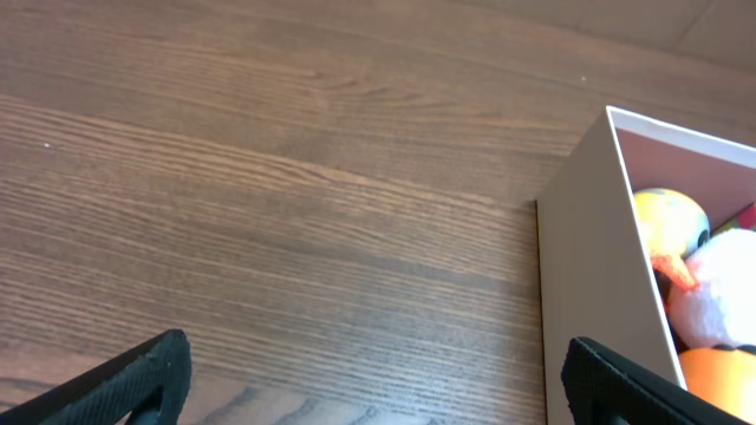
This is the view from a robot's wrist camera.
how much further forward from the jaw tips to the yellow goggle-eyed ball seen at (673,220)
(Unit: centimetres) About 14.2 cm
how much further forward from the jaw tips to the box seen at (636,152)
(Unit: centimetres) About 17.7 cm
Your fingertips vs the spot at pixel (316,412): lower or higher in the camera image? Higher
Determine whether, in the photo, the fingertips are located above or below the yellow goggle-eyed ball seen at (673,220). Below
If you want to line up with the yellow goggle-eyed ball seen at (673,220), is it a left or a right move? Right
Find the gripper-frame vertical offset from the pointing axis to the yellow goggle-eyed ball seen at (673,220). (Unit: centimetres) Down by 3.6 cm
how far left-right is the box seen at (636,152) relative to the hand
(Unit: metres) Right by 0.173 m
